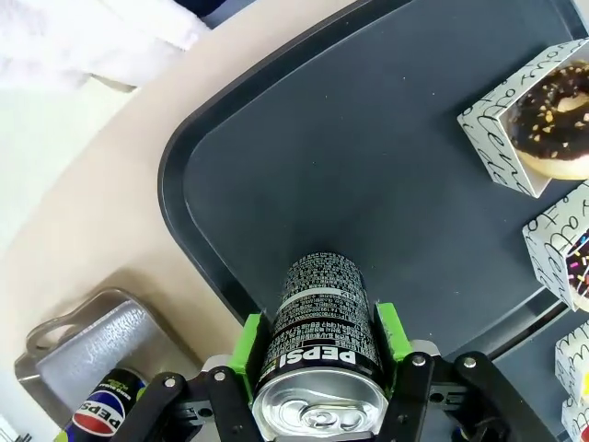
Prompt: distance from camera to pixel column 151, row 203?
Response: About 22.3cm.

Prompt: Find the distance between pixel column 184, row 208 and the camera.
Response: About 22.0cm.

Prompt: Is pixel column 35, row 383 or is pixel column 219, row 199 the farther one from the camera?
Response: Pixel column 35, row 383.

